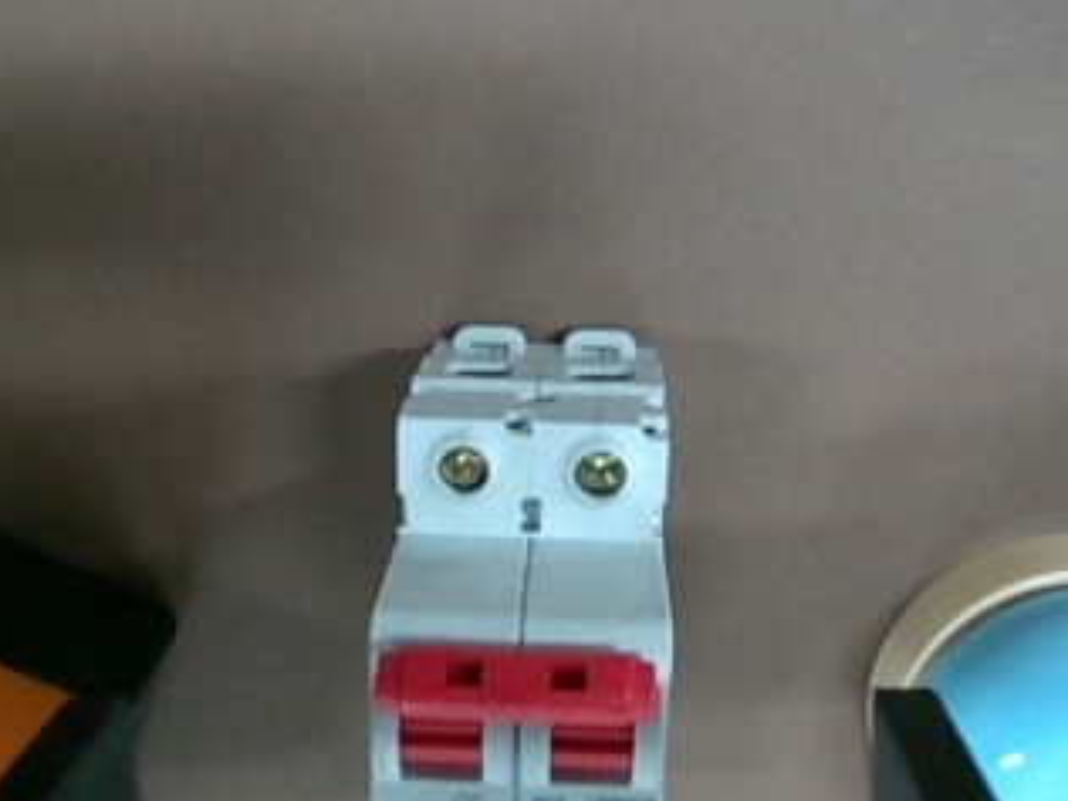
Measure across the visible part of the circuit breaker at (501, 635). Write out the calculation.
True size ≈ 3.6 cm
Edge pixels: (369, 632), (674, 640)
Size in pixels = √((674 - 369)² + (640 - 632)²) = 305 px
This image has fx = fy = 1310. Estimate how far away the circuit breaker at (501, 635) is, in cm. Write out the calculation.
Distance = focal length × true size / size in pixels = 1310 × 3.6 / 305 = 15.5 cm
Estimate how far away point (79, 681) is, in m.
0.196
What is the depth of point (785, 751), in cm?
22.8
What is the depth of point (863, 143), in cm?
20.4
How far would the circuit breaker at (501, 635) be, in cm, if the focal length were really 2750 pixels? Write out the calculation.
Distance = focal length × true size / size in pixels = 2750 × 3.6 / 305 = 32.5 cm
